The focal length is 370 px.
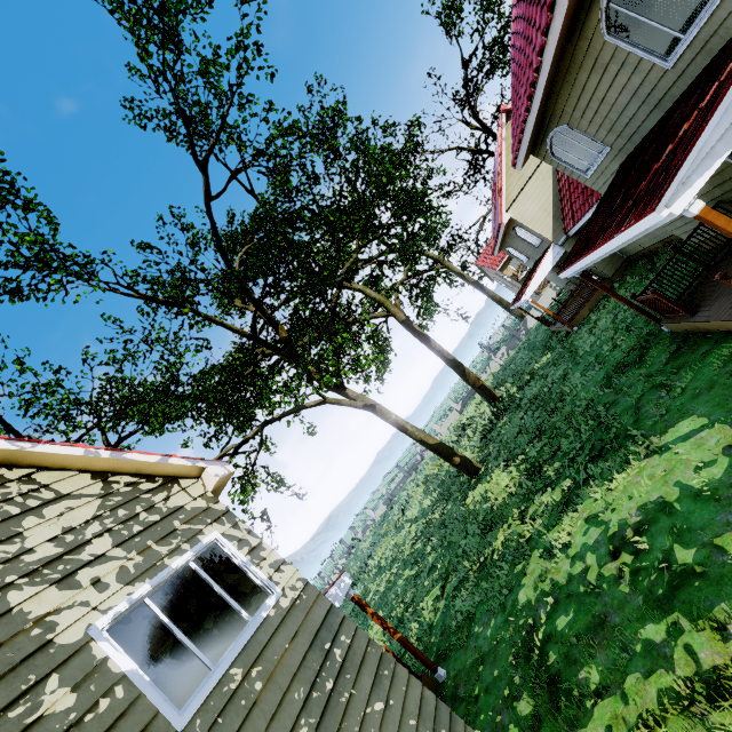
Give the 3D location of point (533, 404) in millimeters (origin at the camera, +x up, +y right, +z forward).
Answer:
(-1732, 7575, 16547)

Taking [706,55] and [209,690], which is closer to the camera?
[209,690]

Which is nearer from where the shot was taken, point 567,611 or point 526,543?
point 567,611

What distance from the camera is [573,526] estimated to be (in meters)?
7.83

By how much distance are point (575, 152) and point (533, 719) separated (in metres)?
13.2

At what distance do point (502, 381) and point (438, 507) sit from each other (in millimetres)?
11254

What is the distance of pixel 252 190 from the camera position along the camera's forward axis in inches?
923

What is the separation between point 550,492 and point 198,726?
8.99m

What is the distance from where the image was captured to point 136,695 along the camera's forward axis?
360 centimetres

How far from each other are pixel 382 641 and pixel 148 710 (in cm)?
1284

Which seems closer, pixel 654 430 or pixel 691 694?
pixel 691 694

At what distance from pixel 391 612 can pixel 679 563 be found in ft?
43.0

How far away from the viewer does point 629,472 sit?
7.32 meters

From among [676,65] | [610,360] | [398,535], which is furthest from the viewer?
[398,535]

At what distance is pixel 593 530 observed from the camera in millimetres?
7180

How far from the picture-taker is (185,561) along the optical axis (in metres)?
5.04

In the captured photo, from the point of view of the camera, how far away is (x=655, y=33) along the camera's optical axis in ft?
20.7

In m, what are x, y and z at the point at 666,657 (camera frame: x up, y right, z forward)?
(-3.50, 3.61, 4.41)

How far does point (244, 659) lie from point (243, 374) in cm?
1702

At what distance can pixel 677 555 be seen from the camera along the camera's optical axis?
5168 mm

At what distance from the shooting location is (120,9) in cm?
1034

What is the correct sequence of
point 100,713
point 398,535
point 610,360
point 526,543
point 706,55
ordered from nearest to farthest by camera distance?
point 100,713, point 706,55, point 526,543, point 610,360, point 398,535

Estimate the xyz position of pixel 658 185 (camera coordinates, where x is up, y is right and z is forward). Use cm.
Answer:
(260, 421, 527)
